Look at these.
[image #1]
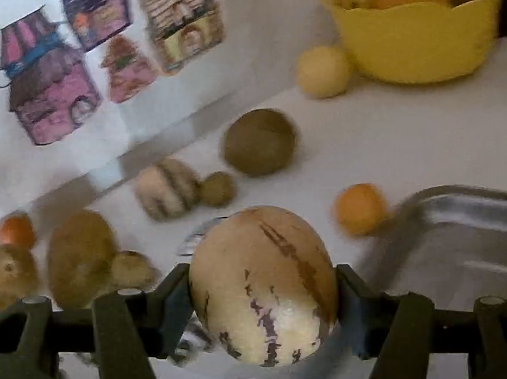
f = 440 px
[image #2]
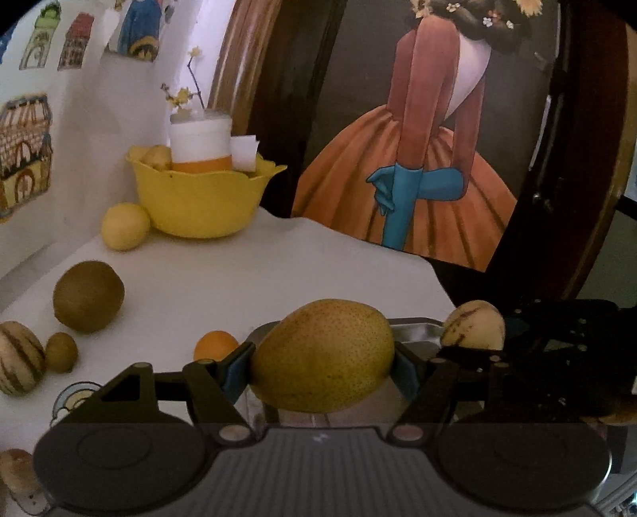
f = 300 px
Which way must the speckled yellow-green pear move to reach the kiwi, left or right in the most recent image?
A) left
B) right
A
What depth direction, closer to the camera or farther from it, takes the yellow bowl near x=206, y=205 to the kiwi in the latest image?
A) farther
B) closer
B
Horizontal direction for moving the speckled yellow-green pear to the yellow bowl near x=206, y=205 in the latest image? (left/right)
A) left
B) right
A
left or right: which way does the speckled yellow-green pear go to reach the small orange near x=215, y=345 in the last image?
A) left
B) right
A
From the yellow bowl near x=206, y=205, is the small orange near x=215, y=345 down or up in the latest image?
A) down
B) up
A
